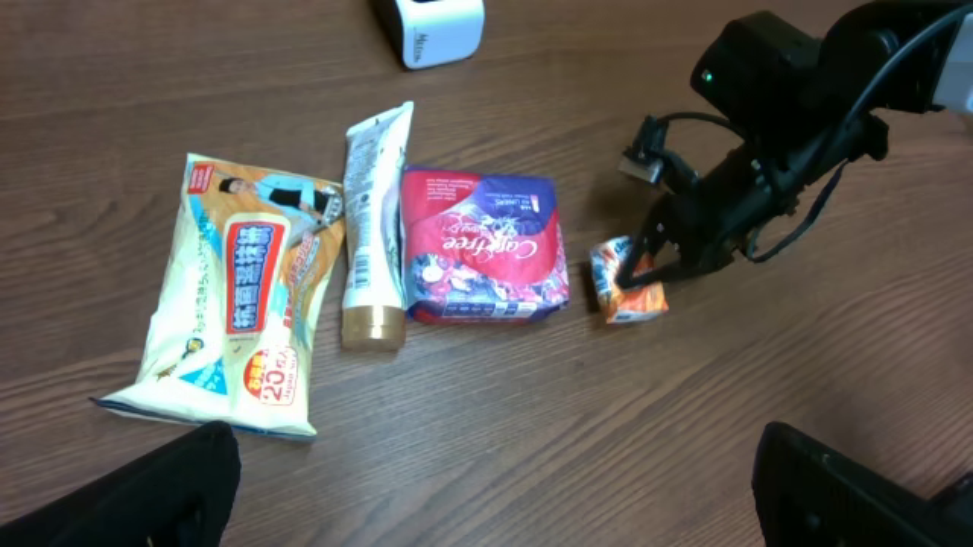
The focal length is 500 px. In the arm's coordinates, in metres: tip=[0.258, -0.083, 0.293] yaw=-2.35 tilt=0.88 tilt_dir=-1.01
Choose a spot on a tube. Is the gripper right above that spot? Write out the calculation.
Tube: pixel (373, 306)
Going straight down, the gripper lands at: (375, 469)
Gap right in the image ≈ -0.015 m
Gap up in the image ≈ 0.110 m
Image right, in the arm's axes = (cos(yaw), sin(yaw)) = (cos(-2.35), sin(-2.35)) = (-0.703, -0.711)
Image up, in the arm's axes = (-sin(yaw), cos(yaw)) = (0.711, -0.703)
Move = gap right × image right + gap up × image up = -0.015 × (-0.703, -0.711) + 0.110 × (0.711, -0.703) = (0.089, -0.067) m
Target = tip + move = (0.258, -0.083) + (0.089, -0.067) = (0.347, -0.150) m
Distance to move = √(0.089² + (-0.067)²) = 0.111 m
Lined up (within 0.02 m)? 0.111 ≥ 0.02, so no
